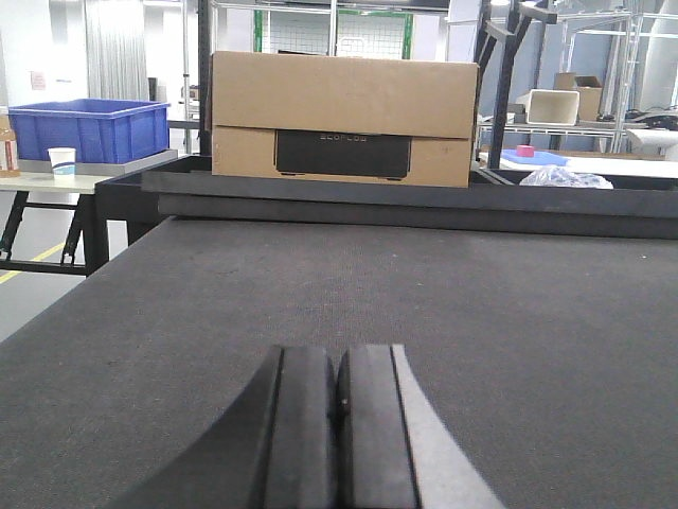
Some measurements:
Prompt: how long the large cardboard box seen at [295, 116] in real life
a: 0.21 m
b: 0.45 m
Response: b

Prompt: How broad is the large cardboard box seen at [295, 116]?
a: 0.11 m
b: 0.21 m
Response: b

Prompt: Depth-wise, the large cardboard box seen at [295, 116] or the blue bin: which comes first?
a: the blue bin
b: the large cardboard box
Response: b

